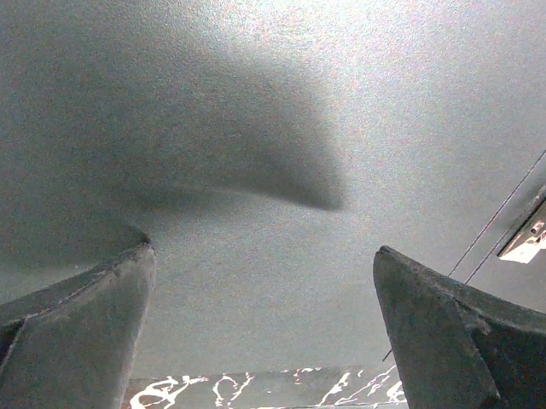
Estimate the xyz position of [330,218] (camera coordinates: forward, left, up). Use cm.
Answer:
(16.6, -2.6, -0.6)

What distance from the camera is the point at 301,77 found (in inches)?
4.88

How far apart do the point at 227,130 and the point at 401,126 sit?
69 millimetres

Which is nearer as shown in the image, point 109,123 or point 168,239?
point 109,123

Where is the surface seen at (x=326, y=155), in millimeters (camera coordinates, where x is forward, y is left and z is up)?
(145, -21, 19)

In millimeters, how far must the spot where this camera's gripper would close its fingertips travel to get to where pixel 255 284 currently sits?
36

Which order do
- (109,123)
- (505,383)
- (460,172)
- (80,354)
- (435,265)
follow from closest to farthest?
(505,383)
(80,354)
(109,123)
(460,172)
(435,265)

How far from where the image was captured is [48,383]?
0.077 meters

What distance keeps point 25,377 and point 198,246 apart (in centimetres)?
8.8

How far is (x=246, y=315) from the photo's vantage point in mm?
191

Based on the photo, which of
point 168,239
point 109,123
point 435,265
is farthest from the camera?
point 435,265

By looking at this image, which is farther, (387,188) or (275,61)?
(387,188)

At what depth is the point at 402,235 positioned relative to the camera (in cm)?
18.6

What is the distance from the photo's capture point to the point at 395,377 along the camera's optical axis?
0.961ft

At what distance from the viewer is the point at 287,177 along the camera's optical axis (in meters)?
0.147

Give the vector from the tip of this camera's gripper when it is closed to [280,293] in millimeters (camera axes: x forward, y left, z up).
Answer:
(39, -8, -26)

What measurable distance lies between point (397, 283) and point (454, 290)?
0.028m

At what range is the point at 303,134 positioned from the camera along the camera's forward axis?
137mm

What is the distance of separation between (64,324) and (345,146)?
11.1 centimetres

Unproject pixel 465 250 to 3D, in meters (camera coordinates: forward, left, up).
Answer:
(0.209, -0.109, -0.026)

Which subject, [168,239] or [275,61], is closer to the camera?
[275,61]

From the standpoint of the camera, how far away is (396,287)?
12.5 cm

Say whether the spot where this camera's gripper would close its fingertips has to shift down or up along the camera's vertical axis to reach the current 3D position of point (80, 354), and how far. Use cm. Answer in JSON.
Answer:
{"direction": "down", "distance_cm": 1.8}

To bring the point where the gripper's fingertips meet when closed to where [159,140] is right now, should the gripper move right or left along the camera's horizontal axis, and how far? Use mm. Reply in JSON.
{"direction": "left", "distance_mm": 34}

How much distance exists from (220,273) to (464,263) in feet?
0.477

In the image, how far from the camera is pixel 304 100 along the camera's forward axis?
0.423 ft

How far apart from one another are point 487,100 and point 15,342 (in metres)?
0.173
